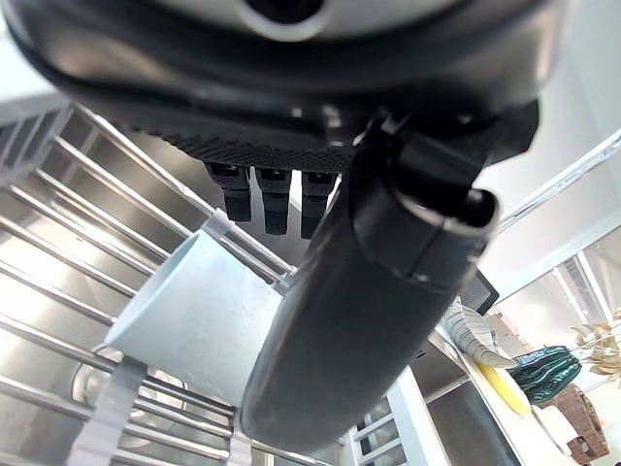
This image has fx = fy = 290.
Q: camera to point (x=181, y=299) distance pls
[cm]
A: about 16.5 cm
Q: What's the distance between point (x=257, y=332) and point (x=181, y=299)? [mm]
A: about 50 mm
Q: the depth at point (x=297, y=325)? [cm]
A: about 7.1 cm
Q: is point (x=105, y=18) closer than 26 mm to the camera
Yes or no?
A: no
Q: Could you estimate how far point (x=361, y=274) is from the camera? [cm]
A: about 6.1 cm
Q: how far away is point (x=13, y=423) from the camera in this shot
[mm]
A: about 144 mm
